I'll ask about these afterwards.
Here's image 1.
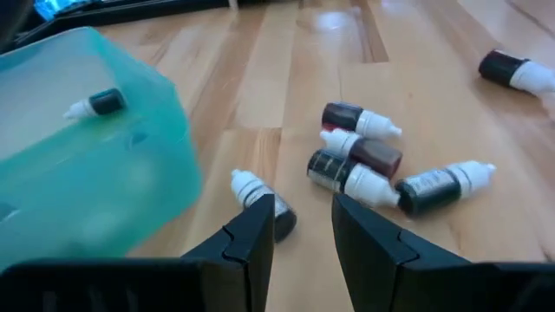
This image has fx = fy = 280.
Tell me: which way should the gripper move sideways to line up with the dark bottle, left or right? Right.
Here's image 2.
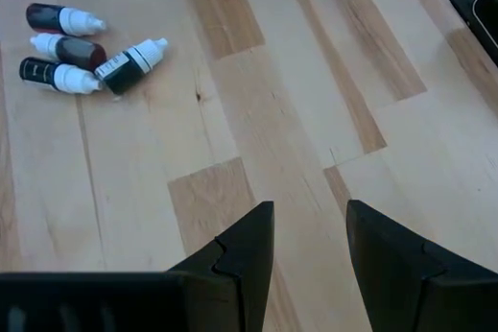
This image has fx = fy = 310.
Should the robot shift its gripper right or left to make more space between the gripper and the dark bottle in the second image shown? Right.
